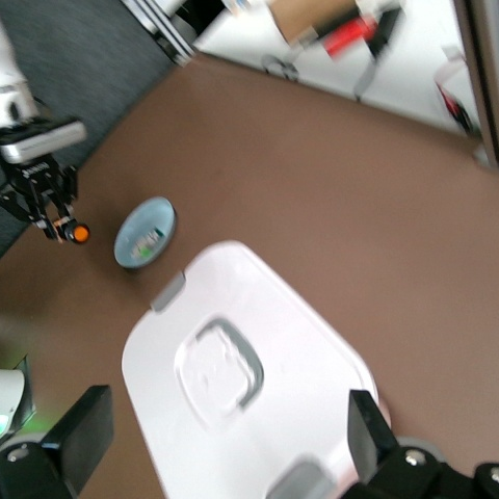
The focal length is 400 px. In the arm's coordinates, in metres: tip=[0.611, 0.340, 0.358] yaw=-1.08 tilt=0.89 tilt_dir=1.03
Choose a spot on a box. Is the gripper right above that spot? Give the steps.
Box: pixel (299, 355)
Spot straight below the gripper: (439, 475)
Gap right in the picture: about -0.073 m
Gap up in the picture: about 0.100 m
Picture right, in the arm's axes = (cos(yaw), sin(yaw)) = (cos(-1.08), sin(-1.08)) = (0.471, -0.882)
Picture up, in the arm's axes = (-sin(yaw), cos(yaw)) = (0.882, 0.471)
Move = gap right * picture right + gap up * picture up = -0.073 * (0.471, -0.882) + 0.100 * (0.882, 0.471) = (0.054, 0.111) m
Goal = tip + move = (0.611, 0.340) + (0.054, 0.111) = (0.665, 0.451) m
Length of the move = sqrt(0.054^2 + 0.111^2) = 0.123 m
Lined up (within 0.02 m)? 0.123 >= 0.02, so no
